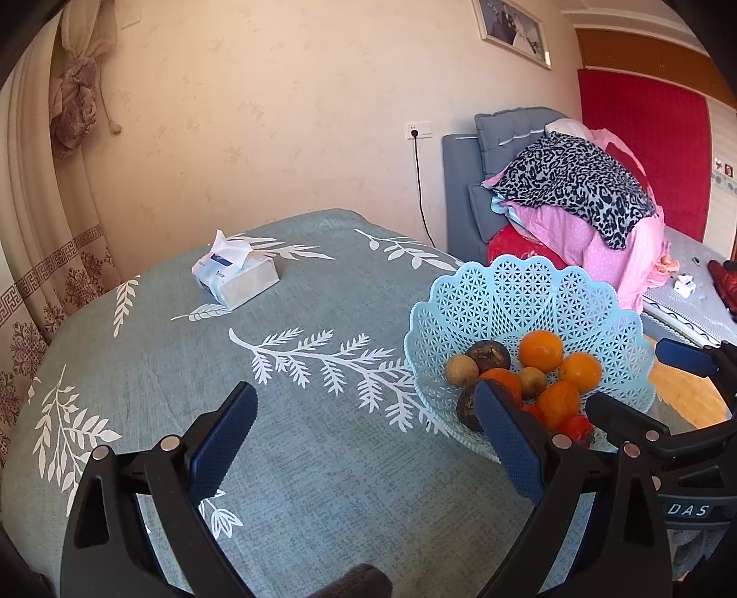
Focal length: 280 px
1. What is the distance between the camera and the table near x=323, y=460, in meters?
Somewhere near 0.185 meters.
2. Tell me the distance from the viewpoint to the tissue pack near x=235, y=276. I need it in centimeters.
Its depth is about 34.5 centimeters.
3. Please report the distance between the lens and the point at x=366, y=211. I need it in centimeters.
Roughly 133.2 centimeters.
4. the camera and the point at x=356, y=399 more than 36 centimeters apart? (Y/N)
N
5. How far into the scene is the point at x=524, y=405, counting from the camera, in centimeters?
Roughly 16.8 centimeters from the viewpoint.
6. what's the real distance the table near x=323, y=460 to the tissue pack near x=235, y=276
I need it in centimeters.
About 26.1 centimeters, straight-line.
